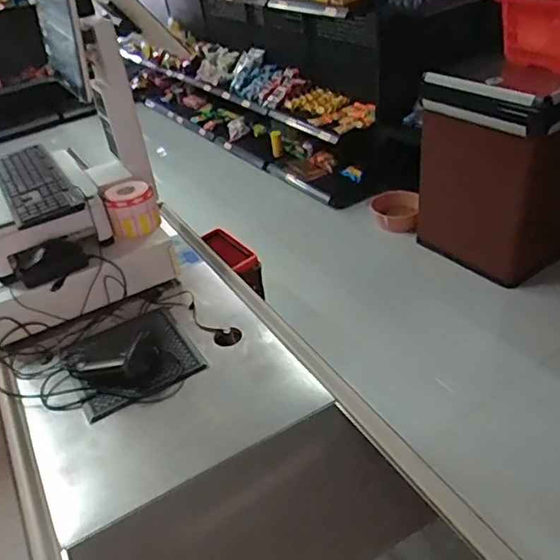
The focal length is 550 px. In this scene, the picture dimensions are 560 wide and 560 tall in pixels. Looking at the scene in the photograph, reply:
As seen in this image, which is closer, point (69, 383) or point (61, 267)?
point (69, 383)

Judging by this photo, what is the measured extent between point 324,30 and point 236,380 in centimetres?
220.4

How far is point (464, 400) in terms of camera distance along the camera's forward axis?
6.377ft

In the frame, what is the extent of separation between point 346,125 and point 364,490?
5.841ft

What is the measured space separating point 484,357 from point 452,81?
1079 millimetres

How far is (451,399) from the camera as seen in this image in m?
1.975

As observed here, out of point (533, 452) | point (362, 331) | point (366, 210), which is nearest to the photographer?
point (533, 452)

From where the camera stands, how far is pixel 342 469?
1.505 metres

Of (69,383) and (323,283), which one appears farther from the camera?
(323,283)

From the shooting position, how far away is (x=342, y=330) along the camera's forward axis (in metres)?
2.387

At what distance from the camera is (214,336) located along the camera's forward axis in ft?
3.609

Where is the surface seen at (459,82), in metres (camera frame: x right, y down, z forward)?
(0.646, -0.708, 2.017)

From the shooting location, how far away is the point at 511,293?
7.647ft

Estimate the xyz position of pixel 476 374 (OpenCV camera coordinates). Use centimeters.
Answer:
(79.6, 38.6, 223.2)

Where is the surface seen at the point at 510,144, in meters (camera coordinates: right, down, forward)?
(0.811, -0.474, 1.959)

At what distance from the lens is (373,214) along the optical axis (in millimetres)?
2590

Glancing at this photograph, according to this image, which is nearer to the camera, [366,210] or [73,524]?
[73,524]

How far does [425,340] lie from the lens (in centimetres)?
234.6

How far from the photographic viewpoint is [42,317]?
1.133m

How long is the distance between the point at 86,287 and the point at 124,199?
0.692 feet

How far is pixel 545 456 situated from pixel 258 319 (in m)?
1.252

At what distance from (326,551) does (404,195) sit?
1671 millimetres

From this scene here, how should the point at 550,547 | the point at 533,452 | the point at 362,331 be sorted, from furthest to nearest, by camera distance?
the point at 362,331, the point at 533,452, the point at 550,547
